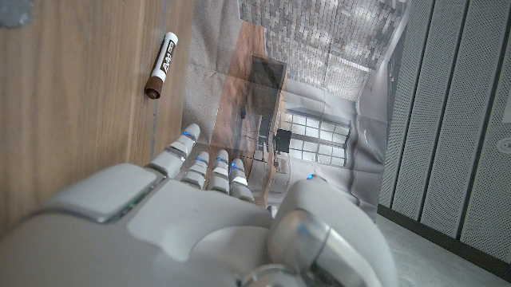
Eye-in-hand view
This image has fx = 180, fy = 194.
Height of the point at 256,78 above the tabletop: 8.4 in
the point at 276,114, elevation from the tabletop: 11.9 in
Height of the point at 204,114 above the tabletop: 2.4 in
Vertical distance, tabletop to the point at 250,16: 6.6 in
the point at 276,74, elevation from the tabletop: 11.0 in
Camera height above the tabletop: 3.5 in
